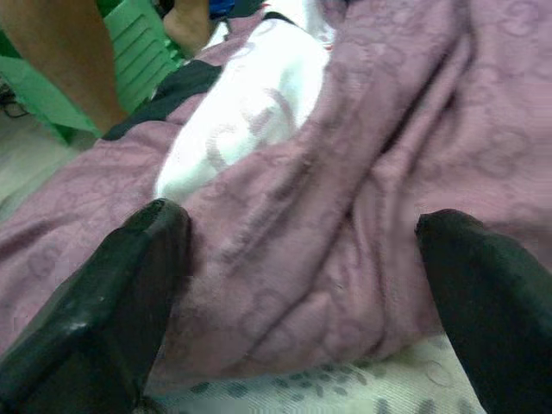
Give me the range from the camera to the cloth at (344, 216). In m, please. around 0.102m
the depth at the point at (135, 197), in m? around 0.111m
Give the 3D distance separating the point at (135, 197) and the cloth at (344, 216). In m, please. around 0.065m
